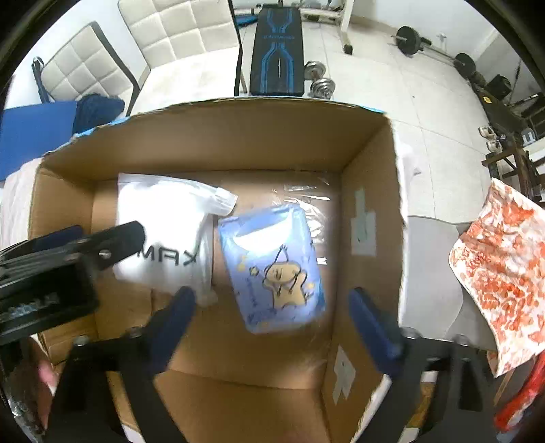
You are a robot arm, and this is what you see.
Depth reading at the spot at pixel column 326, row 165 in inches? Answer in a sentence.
The spot at pixel column 326, row 165 appears at a camera distance of 7.0 inches.

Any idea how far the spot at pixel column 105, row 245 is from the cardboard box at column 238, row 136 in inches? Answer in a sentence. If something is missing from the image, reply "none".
The vector from the spot at pixel column 105, row 245 to the cardboard box at column 238, row 136 has a length of 4.3 inches.

